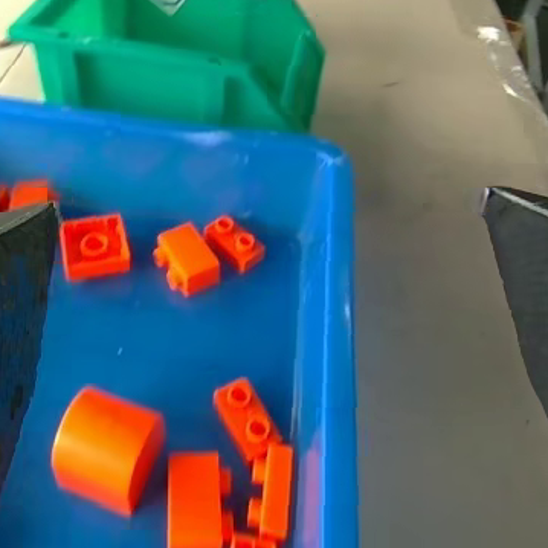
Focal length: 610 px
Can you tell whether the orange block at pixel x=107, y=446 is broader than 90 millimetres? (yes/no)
no
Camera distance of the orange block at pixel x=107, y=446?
roughly 20.0 centimetres
